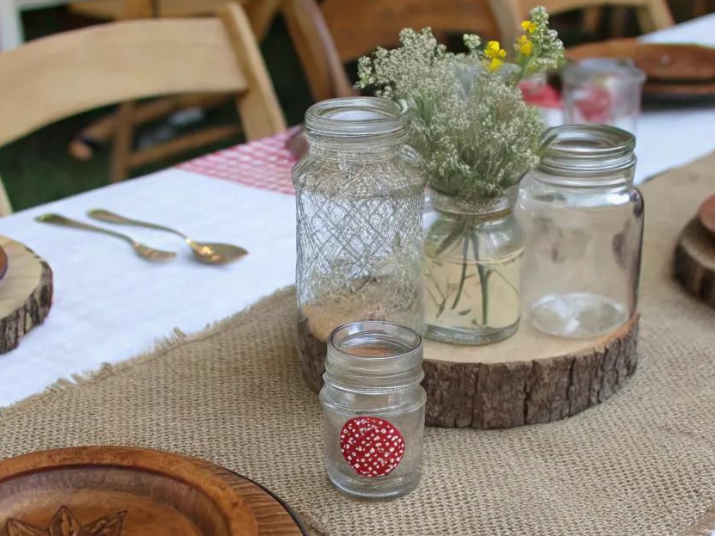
The real-world length of the wooden tree slice charger located at [508, 375] comes to approximately 205 millimeters.
Seen from the camera, the wooden tree slice charger located at [508, 375] lies at a depth of 1185 millimeters.
